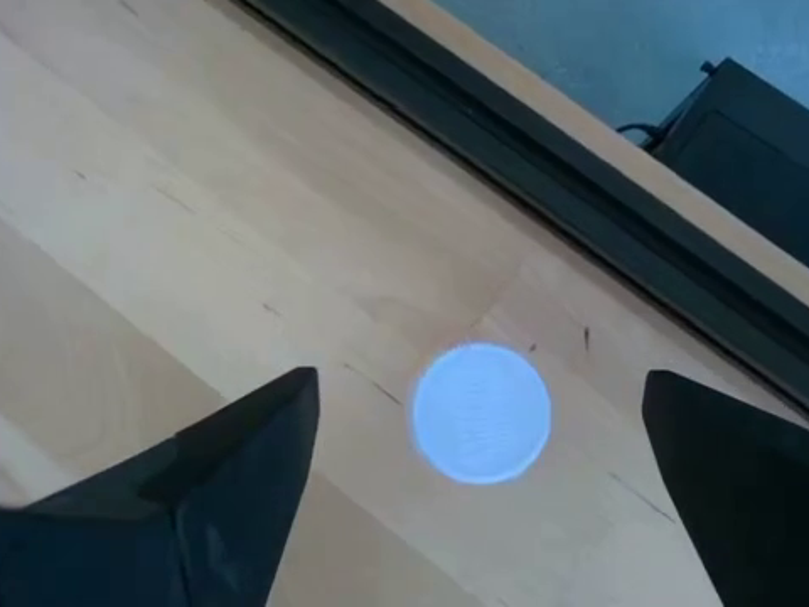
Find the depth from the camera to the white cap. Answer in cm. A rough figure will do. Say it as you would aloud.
Ten centimetres

